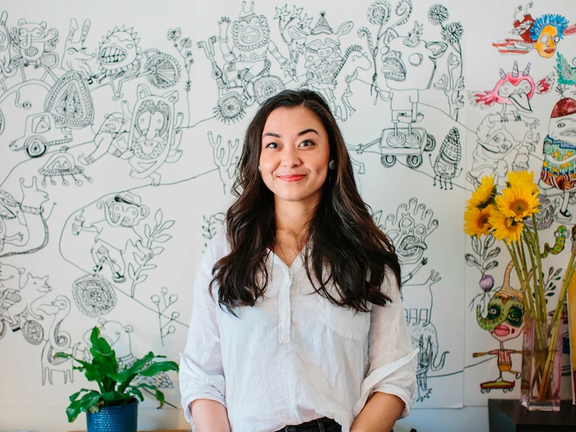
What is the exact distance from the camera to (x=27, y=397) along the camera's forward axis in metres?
1.91

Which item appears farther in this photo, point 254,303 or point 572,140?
point 572,140

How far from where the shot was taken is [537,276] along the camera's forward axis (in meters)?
1.90

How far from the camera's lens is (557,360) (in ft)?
5.70

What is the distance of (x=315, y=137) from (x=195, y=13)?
2.48 feet

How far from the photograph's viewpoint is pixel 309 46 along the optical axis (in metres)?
1.90

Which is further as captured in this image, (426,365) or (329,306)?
(426,365)

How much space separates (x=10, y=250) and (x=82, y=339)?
0.38m

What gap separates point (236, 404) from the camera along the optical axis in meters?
1.37

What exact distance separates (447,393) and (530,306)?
0.39 meters

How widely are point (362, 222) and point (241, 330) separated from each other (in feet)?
1.27

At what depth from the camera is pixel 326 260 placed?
1.41 meters

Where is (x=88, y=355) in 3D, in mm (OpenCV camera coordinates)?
(-649, 454, 1908)

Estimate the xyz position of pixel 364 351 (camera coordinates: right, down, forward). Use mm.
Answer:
(184, 326, 1420)

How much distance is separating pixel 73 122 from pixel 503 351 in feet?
5.16

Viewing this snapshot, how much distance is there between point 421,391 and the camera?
1.90 metres

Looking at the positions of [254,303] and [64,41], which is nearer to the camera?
[254,303]

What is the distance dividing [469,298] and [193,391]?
3.18ft

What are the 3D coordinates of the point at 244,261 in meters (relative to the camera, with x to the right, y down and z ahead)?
(-0.10, 0.11, 1.41)

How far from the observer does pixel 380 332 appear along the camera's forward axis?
55.9 inches

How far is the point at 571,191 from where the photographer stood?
75.1 inches
